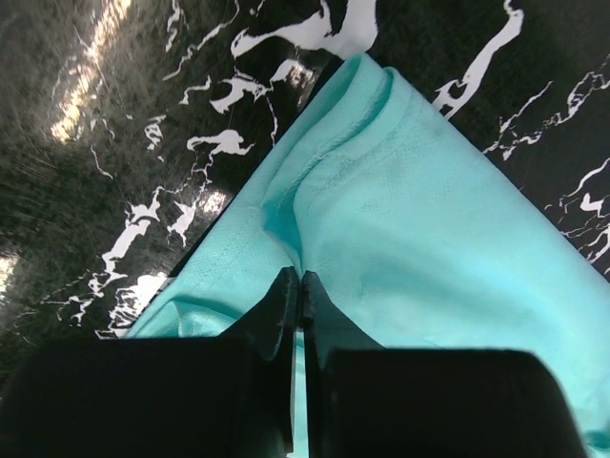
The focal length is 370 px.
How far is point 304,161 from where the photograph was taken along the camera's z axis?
14.4 centimetres

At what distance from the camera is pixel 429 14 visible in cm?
12.6

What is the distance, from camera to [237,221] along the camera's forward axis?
15.8cm

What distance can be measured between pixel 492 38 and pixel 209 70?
102mm

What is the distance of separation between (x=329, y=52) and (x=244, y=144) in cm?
4.5

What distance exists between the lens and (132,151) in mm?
136

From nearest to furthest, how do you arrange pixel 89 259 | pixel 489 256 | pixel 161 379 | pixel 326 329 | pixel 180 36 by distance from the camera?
pixel 161 379 < pixel 326 329 < pixel 180 36 < pixel 89 259 < pixel 489 256

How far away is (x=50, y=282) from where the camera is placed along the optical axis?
16.3 centimetres

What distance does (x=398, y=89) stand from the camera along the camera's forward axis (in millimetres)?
130

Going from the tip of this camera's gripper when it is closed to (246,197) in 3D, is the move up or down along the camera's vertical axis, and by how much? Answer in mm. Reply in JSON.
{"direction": "up", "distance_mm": 34}

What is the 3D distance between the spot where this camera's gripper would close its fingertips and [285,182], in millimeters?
40

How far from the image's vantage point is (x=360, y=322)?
196 millimetres

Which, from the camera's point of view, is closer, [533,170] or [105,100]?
[105,100]

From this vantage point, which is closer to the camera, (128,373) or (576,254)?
(128,373)

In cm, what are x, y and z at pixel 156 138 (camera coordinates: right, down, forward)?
(-5.4, -3.4, 13.4)

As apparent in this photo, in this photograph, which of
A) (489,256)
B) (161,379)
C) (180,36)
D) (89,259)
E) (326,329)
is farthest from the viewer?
(489,256)

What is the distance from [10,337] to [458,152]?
0.222 metres

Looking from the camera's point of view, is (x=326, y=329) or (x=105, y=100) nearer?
(x=326, y=329)

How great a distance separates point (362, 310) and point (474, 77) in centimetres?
11.7

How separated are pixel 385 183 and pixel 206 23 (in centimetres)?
8.7

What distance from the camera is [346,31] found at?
0.124m

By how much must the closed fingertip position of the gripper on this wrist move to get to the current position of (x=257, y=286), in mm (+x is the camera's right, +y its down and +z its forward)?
(-21, 6, 28)

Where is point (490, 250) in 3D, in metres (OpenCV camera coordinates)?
(0.091, 0.009, 0.182)

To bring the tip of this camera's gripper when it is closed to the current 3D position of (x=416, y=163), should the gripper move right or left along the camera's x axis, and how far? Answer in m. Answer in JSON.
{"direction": "right", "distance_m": 0.046}

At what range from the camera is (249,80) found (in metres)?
0.128

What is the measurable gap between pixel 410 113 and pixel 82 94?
0.114 m

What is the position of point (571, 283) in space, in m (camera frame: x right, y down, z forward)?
(0.151, 0.029, 0.209)
